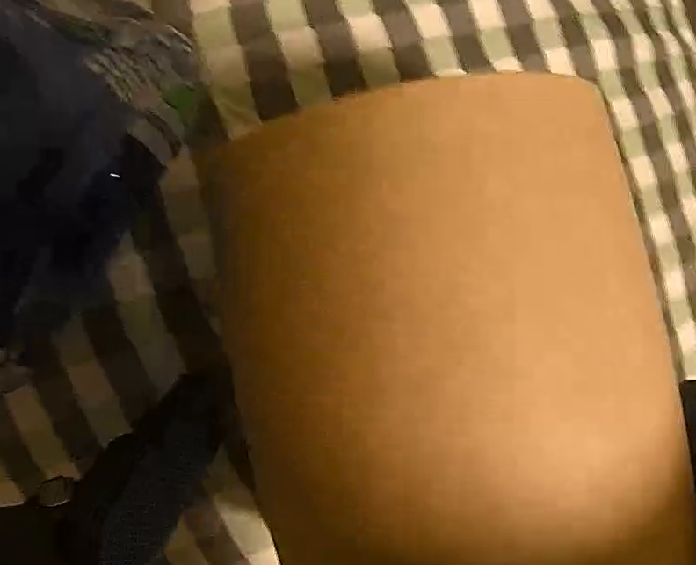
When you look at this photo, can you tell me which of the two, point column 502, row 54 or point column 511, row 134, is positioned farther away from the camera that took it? point column 502, row 54
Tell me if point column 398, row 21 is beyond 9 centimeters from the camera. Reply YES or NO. YES
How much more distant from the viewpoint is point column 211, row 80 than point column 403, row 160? around 6 centimeters
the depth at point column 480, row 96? around 6 centimeters
